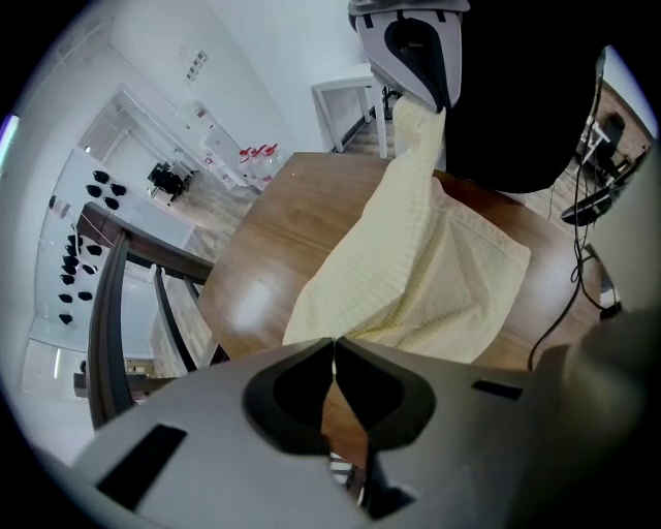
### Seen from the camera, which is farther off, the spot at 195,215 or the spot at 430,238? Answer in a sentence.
The spot at 195,215 is the more distant one.

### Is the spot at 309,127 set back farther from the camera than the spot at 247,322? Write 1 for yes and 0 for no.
1

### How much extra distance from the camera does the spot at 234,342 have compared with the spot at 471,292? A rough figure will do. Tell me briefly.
12 cm behind.

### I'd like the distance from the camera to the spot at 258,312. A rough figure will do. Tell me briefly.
Close to 31 cm.

